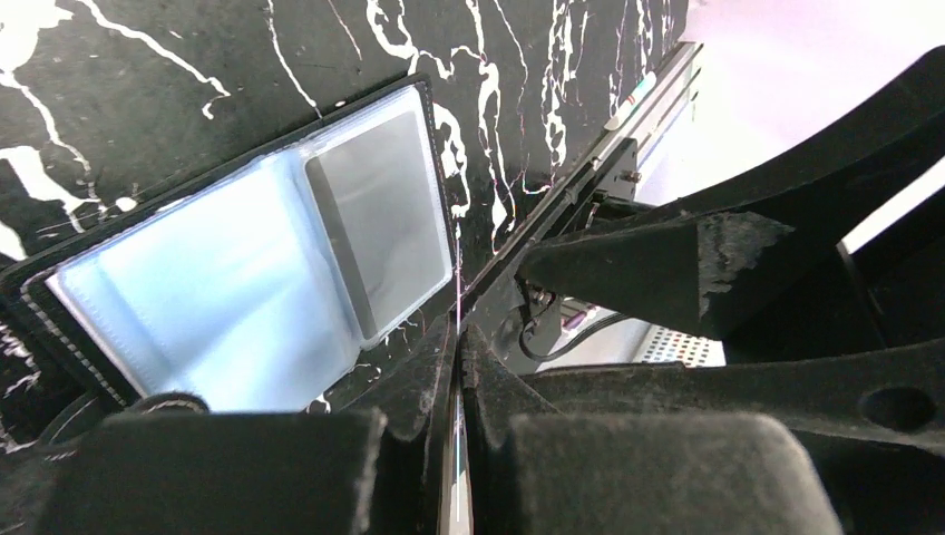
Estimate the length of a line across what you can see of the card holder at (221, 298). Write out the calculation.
Actual size ≈ 15.4 cm
Edge pixels: (77, 376), (443, 199)
Size in pixels = √((443 - 77)² + (376 - 199)²) = 407 px
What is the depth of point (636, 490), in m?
0.030
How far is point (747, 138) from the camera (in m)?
0.564
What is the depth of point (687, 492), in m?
0.030
